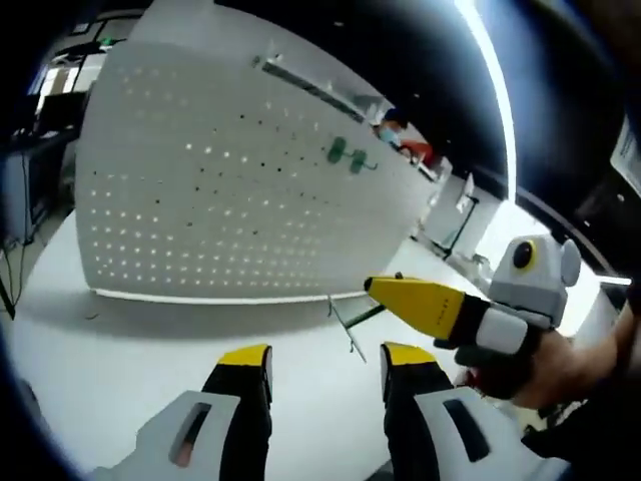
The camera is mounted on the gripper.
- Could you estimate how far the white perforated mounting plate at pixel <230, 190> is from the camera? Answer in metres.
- I'd estimate 0.257 meters.
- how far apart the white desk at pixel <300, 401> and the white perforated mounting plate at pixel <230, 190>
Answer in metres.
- Around 0.315 meters, point to point.
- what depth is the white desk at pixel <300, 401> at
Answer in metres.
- That's 0.252 meters.
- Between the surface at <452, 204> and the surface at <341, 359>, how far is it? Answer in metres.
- Around 5.144 meters, point to point.
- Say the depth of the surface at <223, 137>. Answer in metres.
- Estimated at 0.212 meters.
